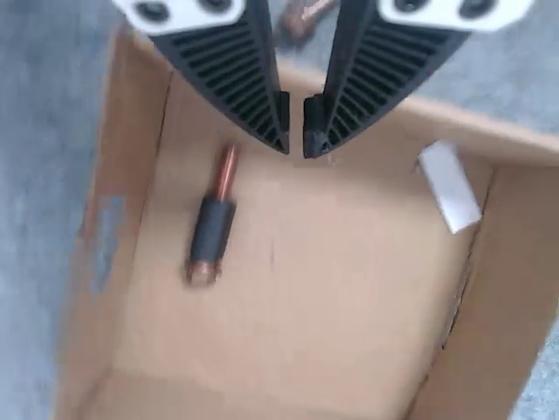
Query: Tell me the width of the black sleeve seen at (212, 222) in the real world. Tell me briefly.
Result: 18 mm
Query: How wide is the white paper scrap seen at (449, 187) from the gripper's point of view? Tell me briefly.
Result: Looks like 20 mm.
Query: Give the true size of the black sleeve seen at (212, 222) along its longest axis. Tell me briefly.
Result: Maybe 33 mm.
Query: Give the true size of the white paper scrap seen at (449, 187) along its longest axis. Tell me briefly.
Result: Probably 51 mm.
